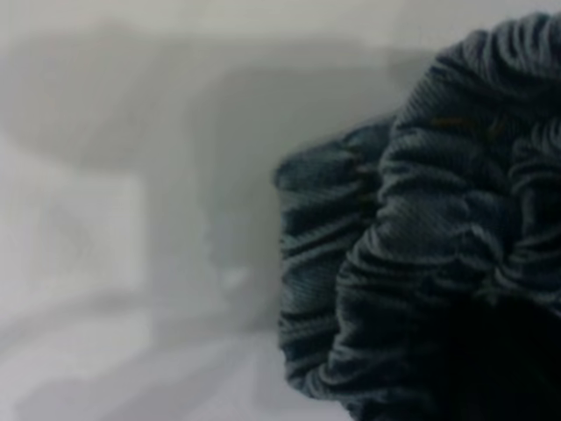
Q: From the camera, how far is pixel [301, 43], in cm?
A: 22.8 centimeters
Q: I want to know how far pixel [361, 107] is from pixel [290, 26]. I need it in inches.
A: 1.8 inches
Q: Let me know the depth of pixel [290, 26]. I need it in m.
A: 0.227 meters
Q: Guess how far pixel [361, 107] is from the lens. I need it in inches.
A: 9.1 inches
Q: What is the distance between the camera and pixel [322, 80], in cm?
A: 22.9 centimeters
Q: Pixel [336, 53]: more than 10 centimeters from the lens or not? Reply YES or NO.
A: YES
